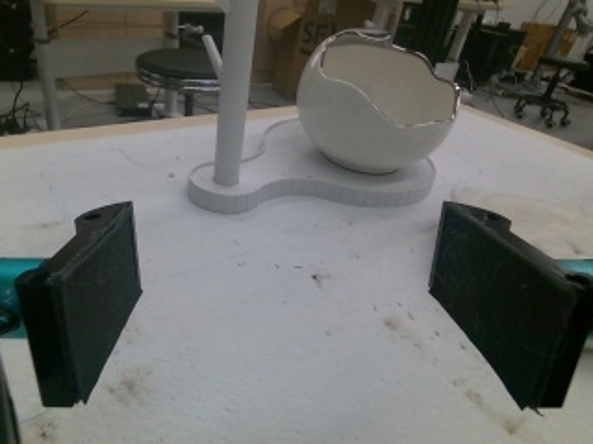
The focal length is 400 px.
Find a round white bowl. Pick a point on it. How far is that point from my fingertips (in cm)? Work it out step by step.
Where the fingertips would meet: at (284, 248), depth ≈ 11.4 cm
Round white bowl: at (365, 128), depth ≈ 31.1 cm
Forward = object depth - fingertip depth = 31.1 - 11.4 = 19.7 cm
Right of the fingertips ≈ 8.0 cm
Down from the fingertips ≈ -8.0 cm
Total distance = sqrt(forward^2 + right^2 + down^2) = sqrt(19.7^2 + 8.0^2 + (-8.0)^2) = 22.7 cm
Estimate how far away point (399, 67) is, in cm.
37.6
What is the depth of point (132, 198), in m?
0.304
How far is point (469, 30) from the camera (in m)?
3.174
